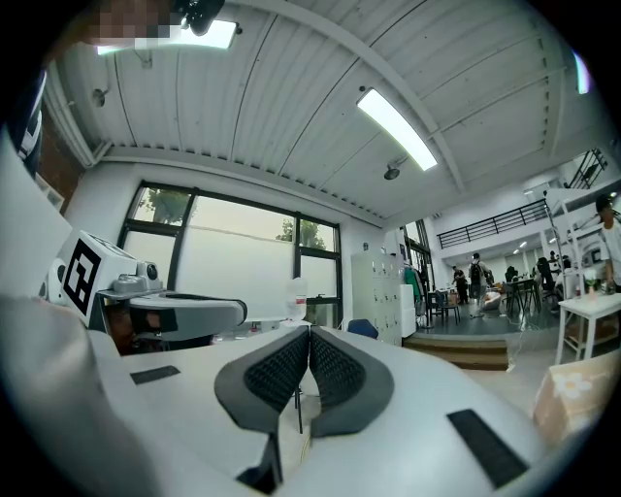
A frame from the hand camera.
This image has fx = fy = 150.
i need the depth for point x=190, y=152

About 1.42 m from the camera.

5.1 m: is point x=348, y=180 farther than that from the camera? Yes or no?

No.

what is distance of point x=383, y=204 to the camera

2.73 m, roughly.

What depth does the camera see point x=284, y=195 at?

Looks like 2.17 m.

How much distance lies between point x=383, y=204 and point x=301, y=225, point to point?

About 1.73 m, straight-line.

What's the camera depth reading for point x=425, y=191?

It's about 2.20 m away.

